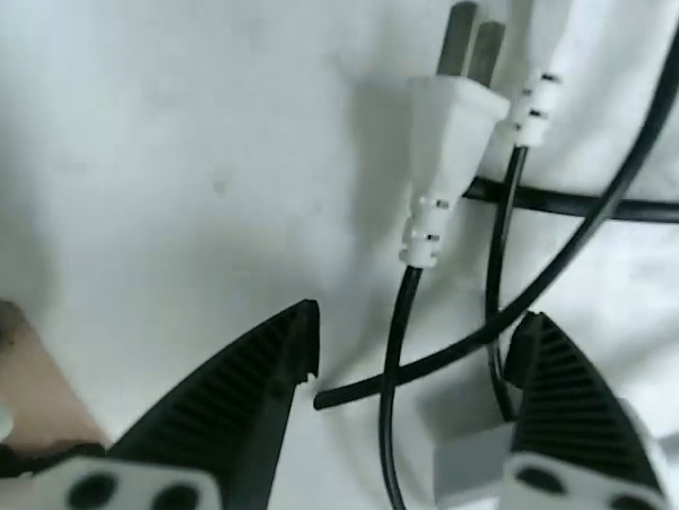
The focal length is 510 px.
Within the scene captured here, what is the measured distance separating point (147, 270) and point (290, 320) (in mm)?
42

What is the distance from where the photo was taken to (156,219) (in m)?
0.130

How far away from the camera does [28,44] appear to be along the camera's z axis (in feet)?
0.393

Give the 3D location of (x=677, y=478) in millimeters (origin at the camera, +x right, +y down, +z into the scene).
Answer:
(92, 61, 141)

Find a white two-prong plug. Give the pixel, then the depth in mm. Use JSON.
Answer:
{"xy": [447, 130], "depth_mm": 113}

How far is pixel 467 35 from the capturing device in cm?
11.2

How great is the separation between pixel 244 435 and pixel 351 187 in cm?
6.4

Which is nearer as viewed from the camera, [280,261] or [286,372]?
[286,372]

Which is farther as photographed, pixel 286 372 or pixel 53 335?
pixel 53 335

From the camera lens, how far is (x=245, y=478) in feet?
0.273

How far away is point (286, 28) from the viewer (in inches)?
4.64

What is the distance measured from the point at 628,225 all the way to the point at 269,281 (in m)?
0.090

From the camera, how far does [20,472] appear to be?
149 millimetres

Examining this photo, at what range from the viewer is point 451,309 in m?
0.132

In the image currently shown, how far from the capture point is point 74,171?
0.128 meters

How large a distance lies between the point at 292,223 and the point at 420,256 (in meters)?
0.033

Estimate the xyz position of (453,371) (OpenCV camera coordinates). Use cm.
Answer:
(3.0, 3.1, 13.8)

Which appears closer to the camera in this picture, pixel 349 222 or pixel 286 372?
pixel 286 372
